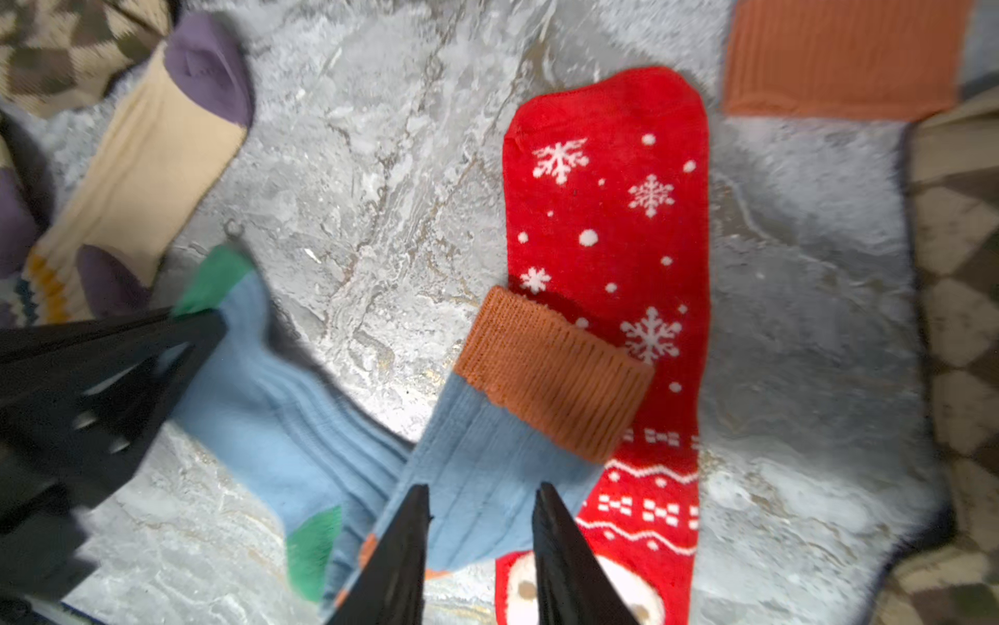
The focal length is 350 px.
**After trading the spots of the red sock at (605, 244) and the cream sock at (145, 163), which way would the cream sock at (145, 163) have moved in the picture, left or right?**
Right

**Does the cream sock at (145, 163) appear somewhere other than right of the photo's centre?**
Yes

